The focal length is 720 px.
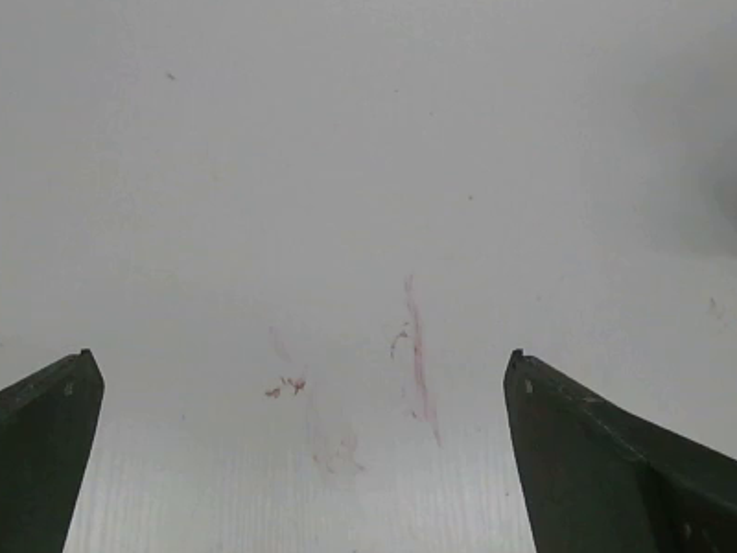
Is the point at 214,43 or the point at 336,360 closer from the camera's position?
the point at 336,360

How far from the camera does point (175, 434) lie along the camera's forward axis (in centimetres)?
39.8

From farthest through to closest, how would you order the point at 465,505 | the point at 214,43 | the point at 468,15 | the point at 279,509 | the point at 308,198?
the point at 468,15, the point at 214,43, the point at 308,198, the point at 465,505, the point at 279,509

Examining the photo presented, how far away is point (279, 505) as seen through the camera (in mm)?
397

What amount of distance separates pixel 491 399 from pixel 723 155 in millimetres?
319

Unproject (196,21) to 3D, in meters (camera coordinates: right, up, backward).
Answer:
(-0.127, 0.188, -0.525)

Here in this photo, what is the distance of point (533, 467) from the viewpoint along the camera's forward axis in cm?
13.2

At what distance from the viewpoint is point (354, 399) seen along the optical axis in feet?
1.43

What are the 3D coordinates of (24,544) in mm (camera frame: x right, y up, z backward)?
(-55, -43, -111)

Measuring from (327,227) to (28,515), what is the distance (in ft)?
1.23

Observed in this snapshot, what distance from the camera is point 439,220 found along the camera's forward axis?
1.667ft

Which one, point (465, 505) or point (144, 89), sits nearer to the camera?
point (465, 505)

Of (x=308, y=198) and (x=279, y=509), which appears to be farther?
(x=308, y=198)

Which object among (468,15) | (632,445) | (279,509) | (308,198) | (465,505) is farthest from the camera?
(468,15)

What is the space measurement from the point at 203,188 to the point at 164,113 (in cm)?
6.4

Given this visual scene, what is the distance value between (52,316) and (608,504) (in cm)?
37.6

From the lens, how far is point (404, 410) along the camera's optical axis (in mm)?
442

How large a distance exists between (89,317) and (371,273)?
7.00 inches

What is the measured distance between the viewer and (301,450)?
41.4cm

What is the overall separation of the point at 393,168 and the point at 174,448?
0.805 feet

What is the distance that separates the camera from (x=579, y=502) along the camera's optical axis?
0.355ft

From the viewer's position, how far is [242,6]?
0.54 m

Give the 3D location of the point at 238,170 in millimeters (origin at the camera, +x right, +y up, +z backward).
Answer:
(-87, 71, -481)
